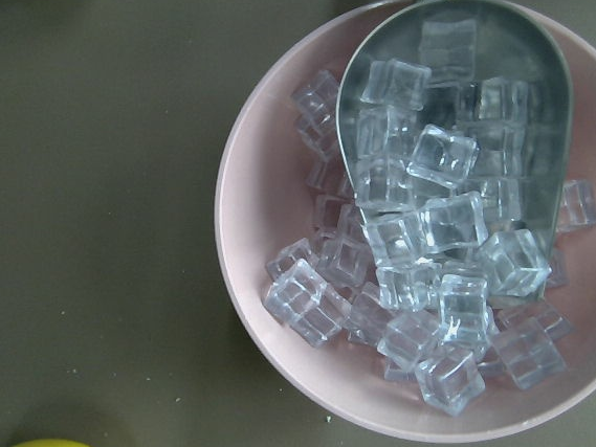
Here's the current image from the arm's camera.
[request] Pixel (230, 317) or pixel (589, 242): which one is farther away from the camera?
[reply] Pixel (230, 317).
[request] Tell me the distance from the camera to pixel (414, 261). (Unit: cm)
[reply] ~22.4 cm.
[request] Is the gap between the camera and the pink ice bowl @ (244, 210) smaller than 10 cm?
[reply] No.
[request] Please compute the straight-line distance between the pink ice bowl @ (244, 210) and pixel (589, 242). (Unit: cm)
[reply] ~17.8 cm.
